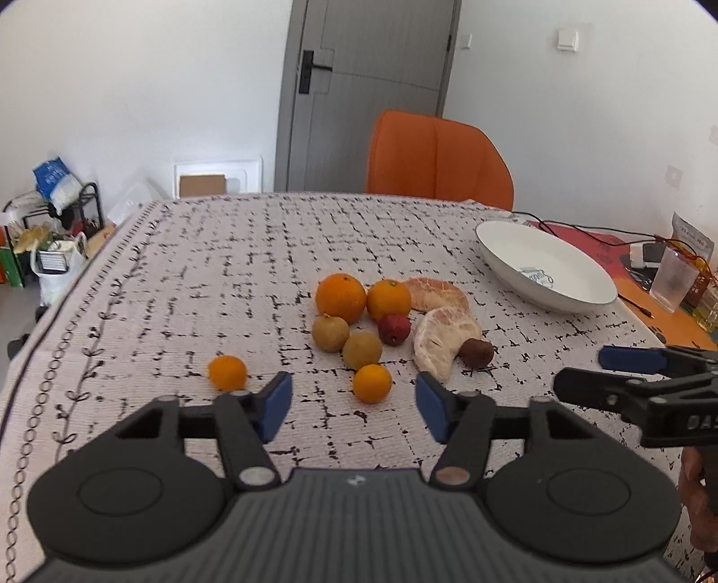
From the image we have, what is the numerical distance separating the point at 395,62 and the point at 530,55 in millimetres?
733

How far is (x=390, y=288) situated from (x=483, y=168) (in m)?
0.793

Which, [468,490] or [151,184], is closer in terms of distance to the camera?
[468,490]

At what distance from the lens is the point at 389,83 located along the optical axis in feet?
4.884

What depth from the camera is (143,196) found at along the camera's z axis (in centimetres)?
130.9

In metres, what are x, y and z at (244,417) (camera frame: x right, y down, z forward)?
(-0.030, 0.032, 0.082)

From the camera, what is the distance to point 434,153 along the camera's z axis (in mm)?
854

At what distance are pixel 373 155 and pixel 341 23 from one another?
1156mm

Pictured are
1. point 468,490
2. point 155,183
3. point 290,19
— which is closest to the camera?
point 468,490

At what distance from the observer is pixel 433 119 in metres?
0.856

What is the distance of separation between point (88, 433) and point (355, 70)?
177.7 cm

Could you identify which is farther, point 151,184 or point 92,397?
point 151,184

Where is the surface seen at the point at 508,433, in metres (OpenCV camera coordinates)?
(0.045, 0.040, 0.087)

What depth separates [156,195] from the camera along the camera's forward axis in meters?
1.379

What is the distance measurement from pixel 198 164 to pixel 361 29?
3.559 ft

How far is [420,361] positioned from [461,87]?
175.0 centimetres

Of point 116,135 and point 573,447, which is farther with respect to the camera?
point 116,135

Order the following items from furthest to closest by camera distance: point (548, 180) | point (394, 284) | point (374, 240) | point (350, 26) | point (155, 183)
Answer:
point (155, 183)
point (350, 26)
point (548, 180)
point (374, 240)
point (394, 284)

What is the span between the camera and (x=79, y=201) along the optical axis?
1.175m

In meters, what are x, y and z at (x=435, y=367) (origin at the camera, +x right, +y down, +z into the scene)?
(0.055, 0.048, 0.227)

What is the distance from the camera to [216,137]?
1.429m

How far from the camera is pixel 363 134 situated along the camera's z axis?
5.325ft

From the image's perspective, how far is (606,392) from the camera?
0.419ft
